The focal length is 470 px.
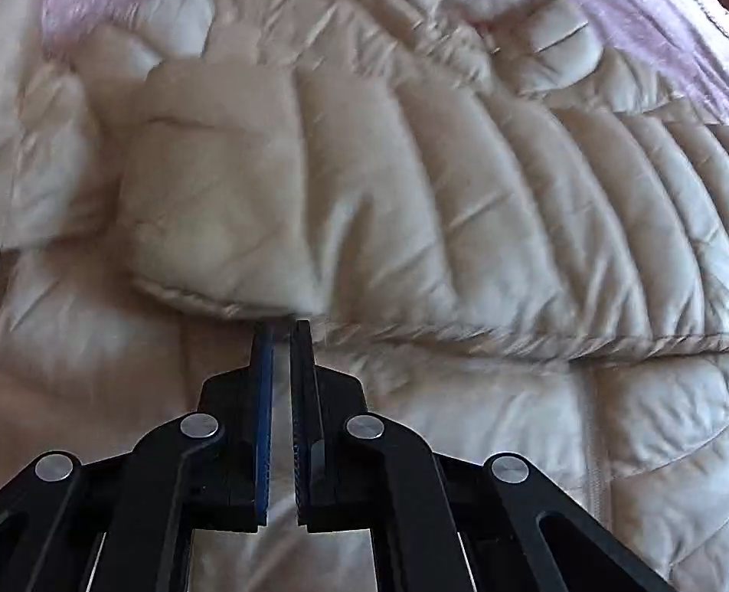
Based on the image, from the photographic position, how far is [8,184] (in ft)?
0.375

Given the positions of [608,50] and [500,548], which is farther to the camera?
[608,50]

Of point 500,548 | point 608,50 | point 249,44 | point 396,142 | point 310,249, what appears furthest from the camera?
point 608,50

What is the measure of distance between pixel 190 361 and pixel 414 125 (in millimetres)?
107

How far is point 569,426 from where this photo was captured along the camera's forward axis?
0.499ft

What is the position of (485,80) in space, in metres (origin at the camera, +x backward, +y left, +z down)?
(-0.235, -0.071, -0.116)

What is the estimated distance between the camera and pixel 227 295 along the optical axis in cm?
11.6

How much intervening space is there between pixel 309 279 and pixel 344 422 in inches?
2.04

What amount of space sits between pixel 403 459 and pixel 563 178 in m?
0.141

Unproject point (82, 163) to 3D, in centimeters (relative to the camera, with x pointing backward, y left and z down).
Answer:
(-13.8, 9.9, -4.5)

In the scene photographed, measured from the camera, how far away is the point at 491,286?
142 mm

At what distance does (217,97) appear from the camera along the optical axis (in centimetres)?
13.3

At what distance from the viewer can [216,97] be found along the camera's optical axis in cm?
13.3

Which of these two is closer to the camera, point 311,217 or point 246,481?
point 246,481

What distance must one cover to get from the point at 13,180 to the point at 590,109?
259 millimetres

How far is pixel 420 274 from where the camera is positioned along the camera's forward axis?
133mm

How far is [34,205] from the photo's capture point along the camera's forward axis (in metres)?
0.119

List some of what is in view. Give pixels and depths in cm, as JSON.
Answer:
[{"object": "folded-over sleeve", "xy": [364, 192], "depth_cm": 13.3}]
